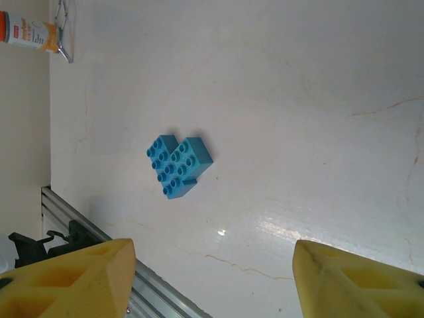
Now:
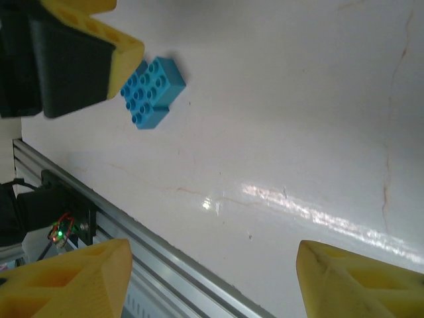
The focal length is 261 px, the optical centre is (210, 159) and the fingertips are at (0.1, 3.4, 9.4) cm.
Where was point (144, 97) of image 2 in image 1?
[174, 171]
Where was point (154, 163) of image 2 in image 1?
[182, 229]
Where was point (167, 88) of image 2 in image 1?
[197, 167]
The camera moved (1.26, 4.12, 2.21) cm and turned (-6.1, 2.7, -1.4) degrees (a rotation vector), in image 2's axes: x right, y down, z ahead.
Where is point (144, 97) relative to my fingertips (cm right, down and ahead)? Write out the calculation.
In image 1: (174, 171)
Lens distortion: small
Corrected for the turn = (174, 171) rotated by (6.1, -2.7, 1.4) degrees = (161, 142)
Shift in y = 142 − 97 = 45 px
Pixels from centre = 142 − 159 = -17 px
Depth = (focal length × move down − pixels from centre × move ahead) ÷ shift = (261 × 4.12 − (-17) × 2.21) ÷ 45 = (1075.32 − (-37.57)) ÷ 45 = 1112.89 ÷ 45 = 24.7 cm
Right of the camera = (x − centre x) × depth ÷ focal length = (144 − 210) × 24.7 ÷ 261 = -6.2 cm
Down from the camera = (y − centre y) × depth ÷ focal length = (97 − 159) × 24.7 ÷ 261 = -5.9 cm
From the fingertips = (right, down, depth) − fingertips = (-6.2, -5.9, 24.7) − (0.1, 3.4, 9.4) = (-6.3, -9.3, 15.3) cm
Between the fingers? no
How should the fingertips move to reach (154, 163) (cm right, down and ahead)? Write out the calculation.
In image 1: (182, 229)
Lens distortion: small
Corrected for the turn = (182, 229) rotated by (6.1, -2.7, 1.4) degrees = (169, 199)
Shift in y = 199 − 163 = 36 px
Pixels from centre = 199 − 159 = 40 px
Depth = (focal length × move down − pixels from centre × move ahead) ÷ shift = (261 × 4.12 − 40 × 2.21) ÷ 36 = (1075.32 − 88.4) ÷ 36 = 986.92 ÷ 36 = 27.4 cm
Right of the camera = (x − centre x) × depth ÷ focal length = (154 − 210) × 27.4 ÷ 261 = -5.9 cm
Down from the camera = (y − centre y) × depth ÷ focal length = (163 − 159) × 27.4 ÷ 261 = 0.4 cm
From the fingertips = (right, down, depth) − fingertips = (-5.9, 0.4, 27.4) − (0.1, 3.4, 9.4) = (-6.0, -3.0, 18.0) cm
Between the fingers? no
